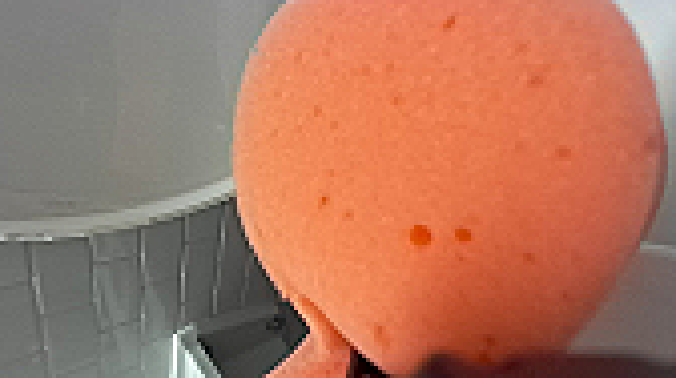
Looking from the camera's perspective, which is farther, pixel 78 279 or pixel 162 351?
pixel 162 351

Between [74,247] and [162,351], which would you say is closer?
[74,247]

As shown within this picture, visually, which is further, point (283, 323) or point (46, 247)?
point (283, 323)

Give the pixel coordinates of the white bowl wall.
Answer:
[110,102]

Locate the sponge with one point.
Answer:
[444,170]

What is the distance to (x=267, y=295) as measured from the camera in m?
0.942

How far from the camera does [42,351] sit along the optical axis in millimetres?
615

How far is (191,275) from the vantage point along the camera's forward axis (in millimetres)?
745

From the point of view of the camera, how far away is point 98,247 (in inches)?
23.31

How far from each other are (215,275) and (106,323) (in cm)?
21.9

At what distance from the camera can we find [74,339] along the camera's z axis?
642 mm

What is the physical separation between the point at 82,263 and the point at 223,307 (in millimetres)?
348

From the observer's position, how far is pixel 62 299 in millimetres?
594

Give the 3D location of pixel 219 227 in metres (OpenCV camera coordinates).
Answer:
(-0.229, 0.073, 0.736)

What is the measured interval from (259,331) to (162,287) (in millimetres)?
319

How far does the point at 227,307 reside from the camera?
33.89 inches

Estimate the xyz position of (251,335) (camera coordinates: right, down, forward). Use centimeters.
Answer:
(-20.1, 37.5, 91.6)

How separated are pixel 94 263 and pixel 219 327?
335 mm

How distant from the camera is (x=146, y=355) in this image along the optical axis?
0.770 metres
